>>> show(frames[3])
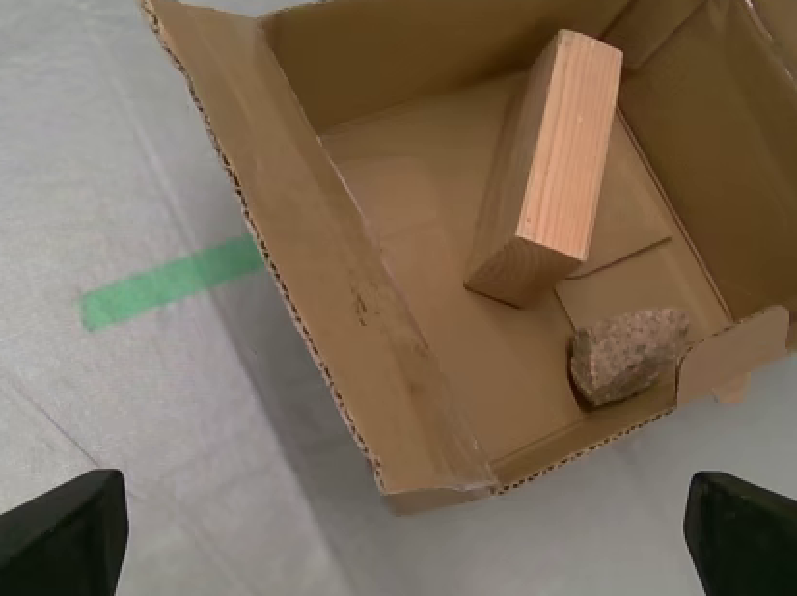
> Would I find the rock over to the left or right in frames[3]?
right
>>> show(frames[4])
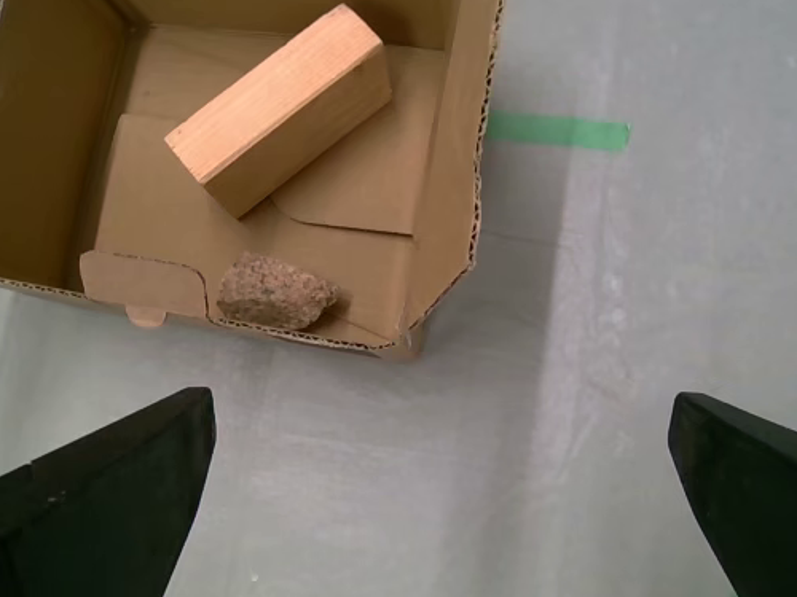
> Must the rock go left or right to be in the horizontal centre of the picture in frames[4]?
right
